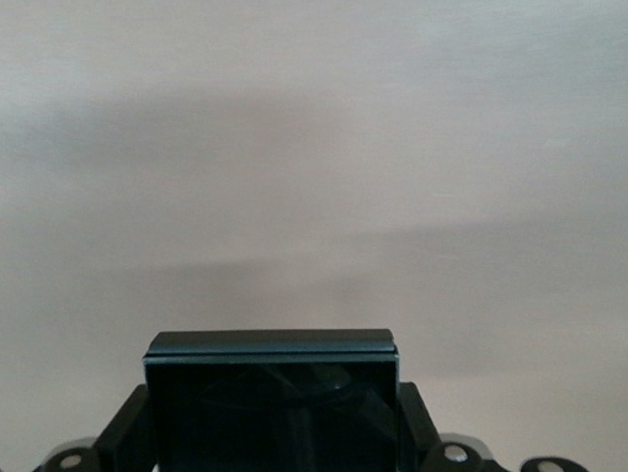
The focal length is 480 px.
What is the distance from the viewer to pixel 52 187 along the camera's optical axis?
228mm

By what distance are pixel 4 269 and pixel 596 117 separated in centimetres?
30.0

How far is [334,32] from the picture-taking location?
20.7 cm

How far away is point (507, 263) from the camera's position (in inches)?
9.52

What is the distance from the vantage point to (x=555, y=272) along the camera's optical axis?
0.24 metres

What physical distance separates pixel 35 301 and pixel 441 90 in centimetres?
22.9

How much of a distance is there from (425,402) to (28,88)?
25.6 centimetres

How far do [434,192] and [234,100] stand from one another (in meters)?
0.10

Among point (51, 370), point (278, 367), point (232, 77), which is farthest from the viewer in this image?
point (51, 370)

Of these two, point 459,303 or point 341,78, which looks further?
point 459,303

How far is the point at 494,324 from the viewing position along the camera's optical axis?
25.2 centimetres

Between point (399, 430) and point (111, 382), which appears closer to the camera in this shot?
point (399, 430)

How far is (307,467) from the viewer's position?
141mm

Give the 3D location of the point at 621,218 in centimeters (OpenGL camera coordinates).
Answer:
(15.2, 0.9, -23.5)

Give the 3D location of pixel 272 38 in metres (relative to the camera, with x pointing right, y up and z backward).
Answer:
(-0.018, 0.087, -0.208)

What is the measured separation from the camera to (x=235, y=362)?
0.13 metres

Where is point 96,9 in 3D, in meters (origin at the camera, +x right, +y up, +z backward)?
(-0.095, 0.099, -0.204)

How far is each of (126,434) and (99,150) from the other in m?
0.14

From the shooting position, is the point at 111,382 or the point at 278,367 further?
the point at 111,382

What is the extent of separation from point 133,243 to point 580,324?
0.24m

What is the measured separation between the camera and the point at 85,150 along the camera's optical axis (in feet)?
0.73

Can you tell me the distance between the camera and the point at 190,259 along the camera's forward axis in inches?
9.46

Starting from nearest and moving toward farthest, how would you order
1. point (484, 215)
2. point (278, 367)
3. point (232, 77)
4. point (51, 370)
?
point (278, 367), point (232, 77), point (484, 215), point (51, 370)
